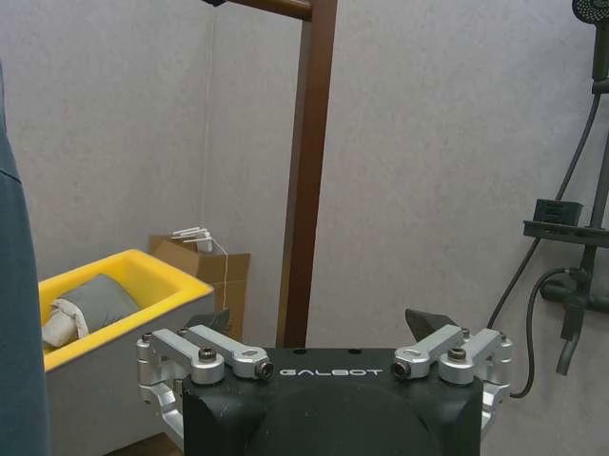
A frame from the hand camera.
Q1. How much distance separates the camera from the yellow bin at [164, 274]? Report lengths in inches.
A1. 64.5 inches

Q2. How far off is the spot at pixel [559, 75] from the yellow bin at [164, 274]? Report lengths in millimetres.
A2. 1571 millimetres

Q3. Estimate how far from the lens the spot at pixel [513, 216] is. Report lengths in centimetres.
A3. 108.5 centimetres

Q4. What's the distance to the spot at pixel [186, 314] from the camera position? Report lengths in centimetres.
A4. 134.9 centimetres

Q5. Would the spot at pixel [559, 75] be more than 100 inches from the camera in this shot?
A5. no

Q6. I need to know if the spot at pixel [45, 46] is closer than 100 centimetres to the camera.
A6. no

